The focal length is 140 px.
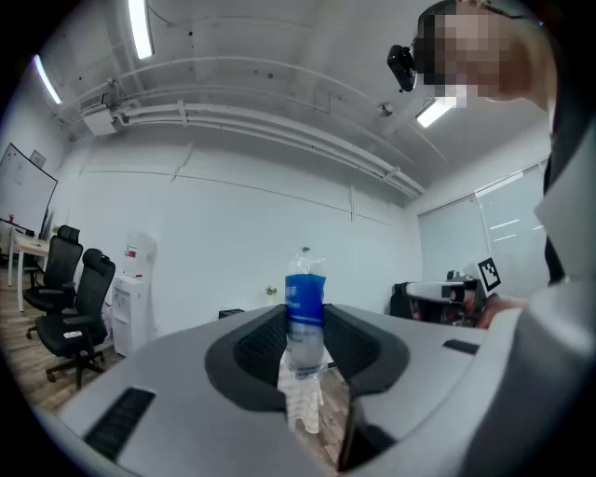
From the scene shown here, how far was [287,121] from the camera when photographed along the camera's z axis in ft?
4.209

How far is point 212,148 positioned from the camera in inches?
62.57

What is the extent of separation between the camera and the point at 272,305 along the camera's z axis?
1.271 meters

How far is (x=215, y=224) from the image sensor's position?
141.1cm

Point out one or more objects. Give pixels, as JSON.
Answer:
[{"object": "bottle", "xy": [304, 313]}]

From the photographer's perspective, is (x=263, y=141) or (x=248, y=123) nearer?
(x=248, y=123)

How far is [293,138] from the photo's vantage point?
1469 millimetres

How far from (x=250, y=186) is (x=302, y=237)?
2.927ft

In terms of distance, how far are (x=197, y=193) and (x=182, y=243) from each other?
0.609m

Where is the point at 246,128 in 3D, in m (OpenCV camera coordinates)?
(-0.629, -1.296, 1.363)

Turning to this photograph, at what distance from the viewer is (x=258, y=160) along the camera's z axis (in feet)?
5.764

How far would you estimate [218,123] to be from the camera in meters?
1.264

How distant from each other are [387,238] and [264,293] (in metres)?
2.058

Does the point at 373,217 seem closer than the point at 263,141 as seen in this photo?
No

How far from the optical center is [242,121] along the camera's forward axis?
1274 mm

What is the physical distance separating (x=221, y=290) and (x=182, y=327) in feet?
1.971

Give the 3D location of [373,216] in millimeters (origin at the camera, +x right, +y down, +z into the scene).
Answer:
(1215, -339, 2129)

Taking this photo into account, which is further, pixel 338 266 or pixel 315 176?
pixel 315 176
